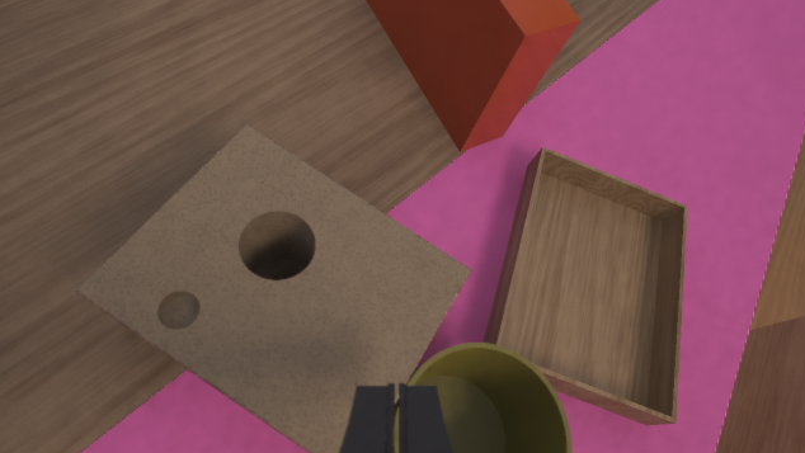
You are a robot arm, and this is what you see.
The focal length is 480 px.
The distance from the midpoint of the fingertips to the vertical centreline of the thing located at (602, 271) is 11.1 cm.
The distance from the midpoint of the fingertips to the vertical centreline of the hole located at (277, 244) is 5.7 cm.
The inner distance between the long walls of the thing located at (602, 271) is 6.9 cm.
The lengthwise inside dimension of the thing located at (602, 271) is 9.4 cm.
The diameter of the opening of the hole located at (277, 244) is 2.2 cm.
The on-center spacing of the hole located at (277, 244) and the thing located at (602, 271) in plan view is 12.8 cm.
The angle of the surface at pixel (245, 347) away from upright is 90°.
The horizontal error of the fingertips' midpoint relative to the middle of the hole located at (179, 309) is 6.2 cm.
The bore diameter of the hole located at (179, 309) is 1.1 cm.
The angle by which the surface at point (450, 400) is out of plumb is 90°.
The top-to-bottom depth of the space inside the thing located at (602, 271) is 1.5 cm.
